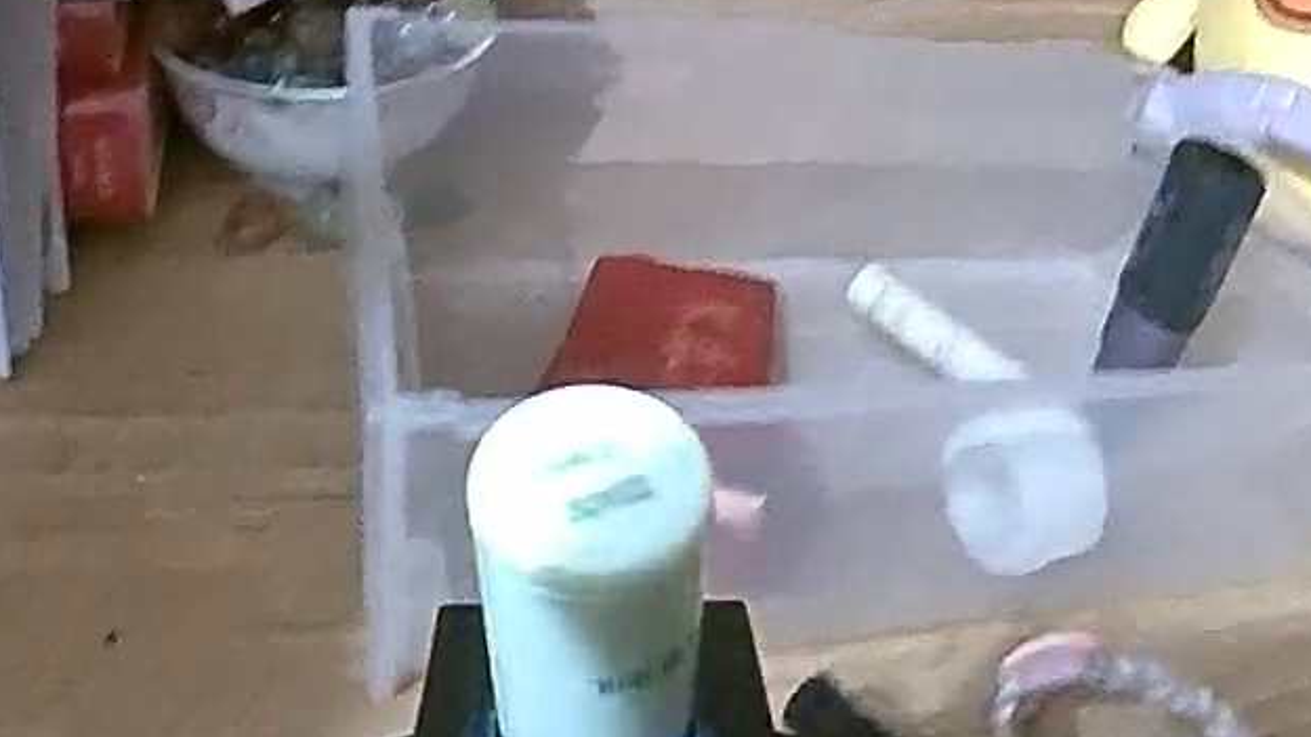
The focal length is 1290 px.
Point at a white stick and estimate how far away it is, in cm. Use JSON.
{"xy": [933, 330], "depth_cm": 35.1}
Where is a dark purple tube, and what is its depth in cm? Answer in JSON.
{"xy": [1179, 257], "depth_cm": 29.8}
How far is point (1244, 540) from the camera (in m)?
0.292
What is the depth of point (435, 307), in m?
0.360
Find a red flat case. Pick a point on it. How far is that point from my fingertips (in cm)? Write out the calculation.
Where the fingertips would meet: at (597, 657), depth ≈ 13.1 cm
Red flat case: at (675, 324), depth ≈ 35.0 cm
Forward = object depth - fingertip depth = 35.0 - 13.1 = 21.9 cm
Right of the fingertips ≈ 2.1 cm
Down from the fingertips ≈ -3.4 cm
Total distance = √(forward² + right² + down²) = √(21.9² + 2.1² + (-3.4)²) = 22.3 cm
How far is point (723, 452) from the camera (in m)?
0.228
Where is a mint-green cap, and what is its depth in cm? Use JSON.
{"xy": [591, 624], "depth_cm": 8.0}
